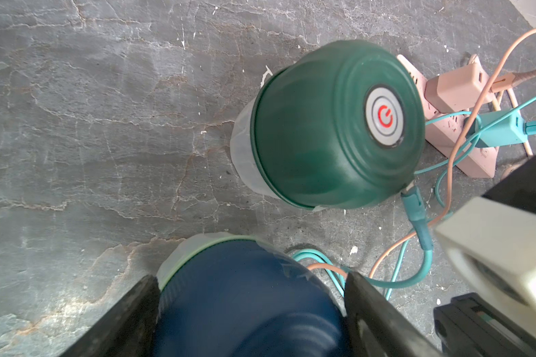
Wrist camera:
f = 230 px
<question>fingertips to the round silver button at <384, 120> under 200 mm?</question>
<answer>yep</answer>
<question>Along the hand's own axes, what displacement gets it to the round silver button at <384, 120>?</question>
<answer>right: 6.1 cm, up: 5.6 cm, forward: 3.9 cm</answer>
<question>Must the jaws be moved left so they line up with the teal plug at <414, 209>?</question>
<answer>nope</answer>
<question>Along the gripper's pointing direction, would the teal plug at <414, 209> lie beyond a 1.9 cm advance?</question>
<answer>yep</answer>
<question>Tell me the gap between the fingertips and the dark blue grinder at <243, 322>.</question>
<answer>about 3.0 cm</answer>
